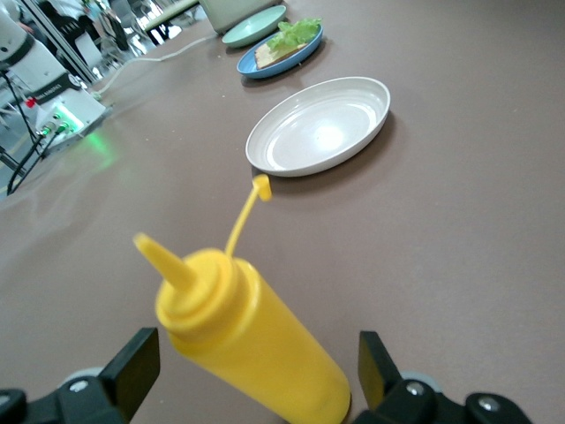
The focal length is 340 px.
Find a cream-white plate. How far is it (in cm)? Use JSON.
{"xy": [324, 124], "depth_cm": 46.8}
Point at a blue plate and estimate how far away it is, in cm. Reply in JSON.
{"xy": [245, 66], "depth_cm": 72.9}
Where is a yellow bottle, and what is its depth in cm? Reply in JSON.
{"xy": [222, 315], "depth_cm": 12.7}
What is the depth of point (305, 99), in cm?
51.4
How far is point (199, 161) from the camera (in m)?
0.56
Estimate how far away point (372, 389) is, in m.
0.12
